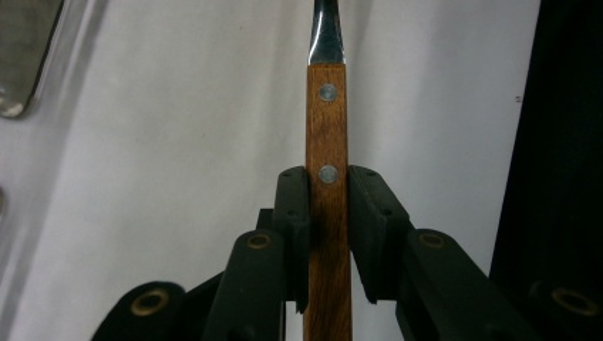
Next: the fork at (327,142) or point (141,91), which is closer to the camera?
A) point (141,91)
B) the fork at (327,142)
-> B
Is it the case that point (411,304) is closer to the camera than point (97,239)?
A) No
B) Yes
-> B
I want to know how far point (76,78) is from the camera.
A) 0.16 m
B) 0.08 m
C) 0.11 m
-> A
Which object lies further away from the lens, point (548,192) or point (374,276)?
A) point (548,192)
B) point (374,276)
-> A
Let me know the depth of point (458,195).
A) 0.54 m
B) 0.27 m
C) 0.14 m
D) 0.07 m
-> C
